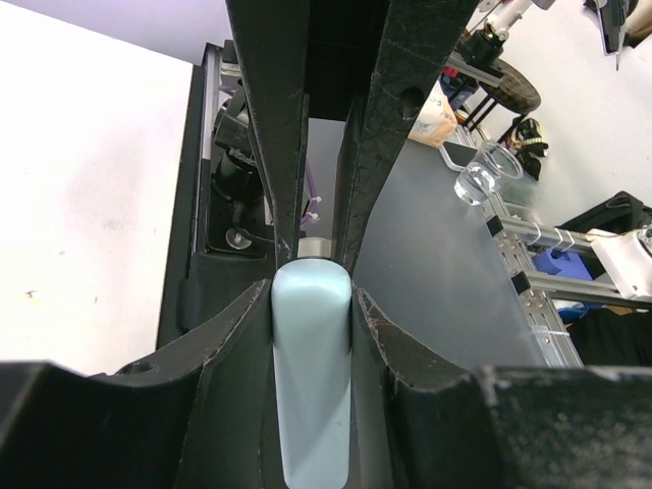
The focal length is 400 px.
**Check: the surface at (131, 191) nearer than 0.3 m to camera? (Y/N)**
N.

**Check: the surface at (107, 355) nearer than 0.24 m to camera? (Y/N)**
N.

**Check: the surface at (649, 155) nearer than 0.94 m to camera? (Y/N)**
N.

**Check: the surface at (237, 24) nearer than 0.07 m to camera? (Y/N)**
N.

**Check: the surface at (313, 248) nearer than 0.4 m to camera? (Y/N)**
Y.

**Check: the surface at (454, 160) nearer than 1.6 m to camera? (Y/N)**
Y.

